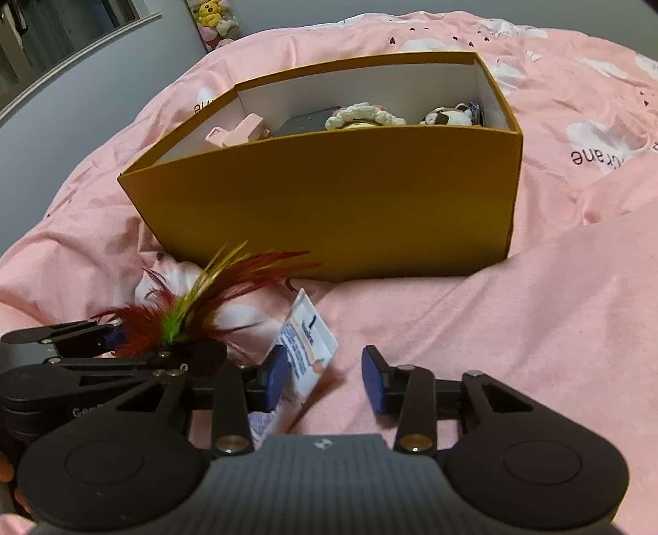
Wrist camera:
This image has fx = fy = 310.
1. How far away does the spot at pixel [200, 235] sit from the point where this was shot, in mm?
239 millimeters
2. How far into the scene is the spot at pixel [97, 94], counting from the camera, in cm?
105.0 centimeters
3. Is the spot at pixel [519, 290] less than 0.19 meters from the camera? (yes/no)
Yes
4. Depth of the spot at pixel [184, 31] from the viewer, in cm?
146.4 centimeters
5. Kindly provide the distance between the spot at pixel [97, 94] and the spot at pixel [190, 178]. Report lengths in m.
1.574 meters
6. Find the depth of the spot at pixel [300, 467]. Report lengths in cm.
4.8 centimeters
